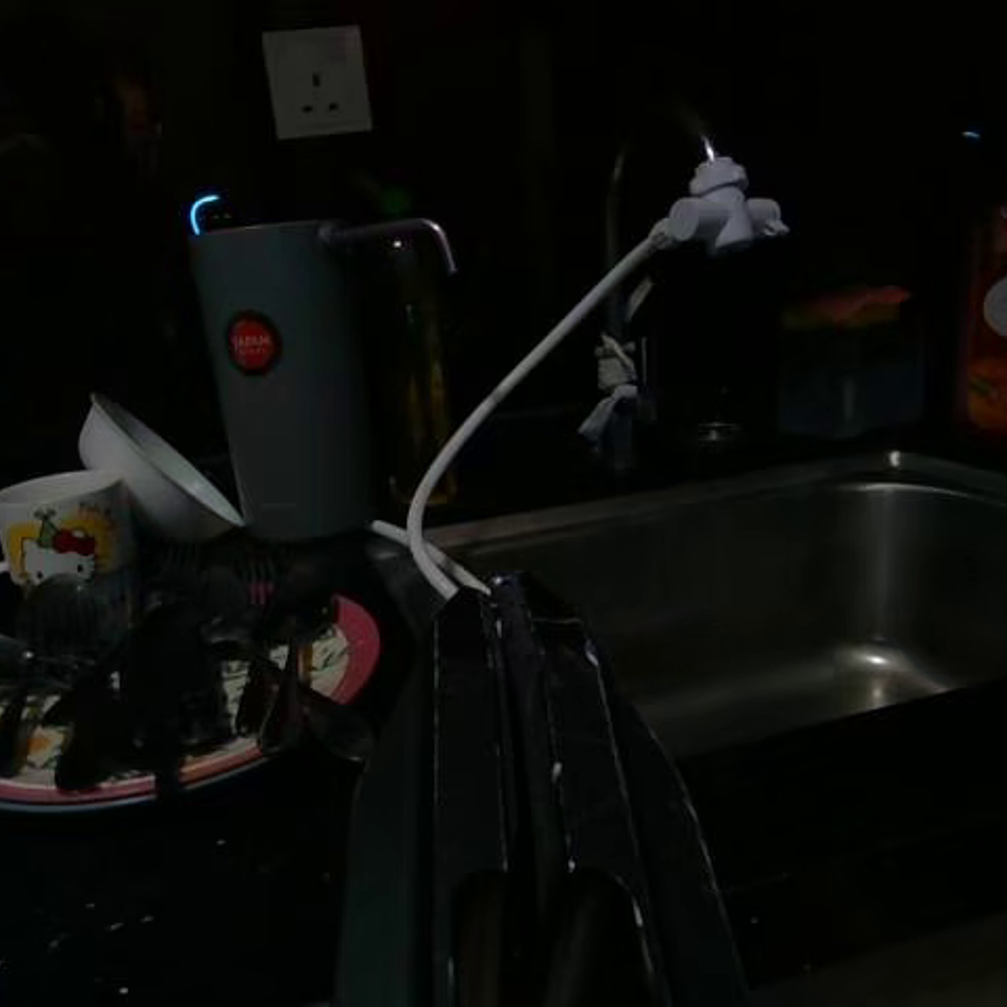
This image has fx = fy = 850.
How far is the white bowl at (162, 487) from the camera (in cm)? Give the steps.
Physical span ≈ 12.3 cm
Opposite edges: (89, 417), (213, 537)
Apparent span = √((213 − 89)² + (537 − 417)²) = 173 px
Depth = focal length × physical span ÷ apparent span = 850 × 12.3 ÷ 173 = 60.4 cm
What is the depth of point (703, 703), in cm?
74.5
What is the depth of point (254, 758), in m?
0.332
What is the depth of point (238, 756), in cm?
33.5
